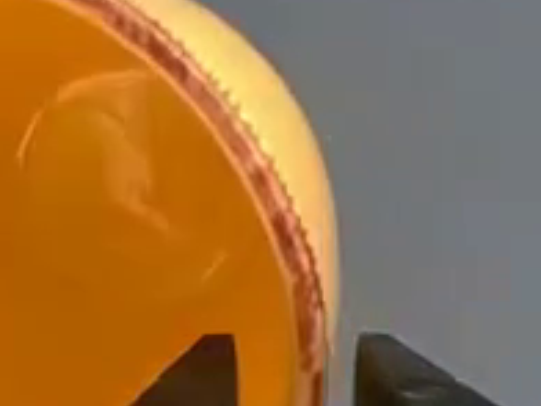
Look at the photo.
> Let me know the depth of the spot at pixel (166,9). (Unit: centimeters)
11.1 cm or so.
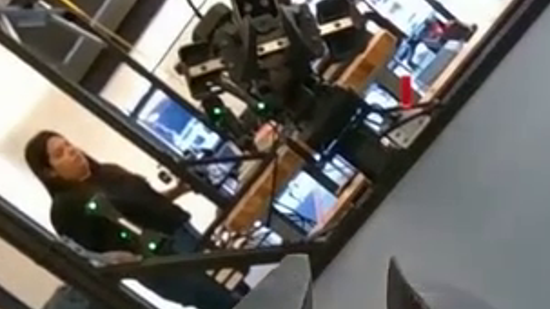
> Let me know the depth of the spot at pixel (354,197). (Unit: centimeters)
80.7 cm or so.
